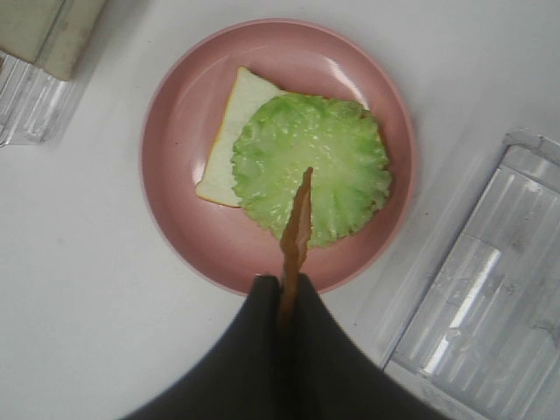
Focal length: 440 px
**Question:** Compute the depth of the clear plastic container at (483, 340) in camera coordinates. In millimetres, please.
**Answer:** Roughly 331mm

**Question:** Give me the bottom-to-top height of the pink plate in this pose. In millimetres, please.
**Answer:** Roughly 28mm

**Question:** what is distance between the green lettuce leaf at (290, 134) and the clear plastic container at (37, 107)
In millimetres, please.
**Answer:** Roughly 220mm

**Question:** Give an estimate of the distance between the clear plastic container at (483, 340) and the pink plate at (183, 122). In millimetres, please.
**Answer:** Roughly 286mm

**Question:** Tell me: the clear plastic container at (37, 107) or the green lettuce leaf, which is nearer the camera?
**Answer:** The green lettuce leaf

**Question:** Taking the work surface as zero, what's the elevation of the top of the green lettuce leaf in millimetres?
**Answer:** Roughly 34mm

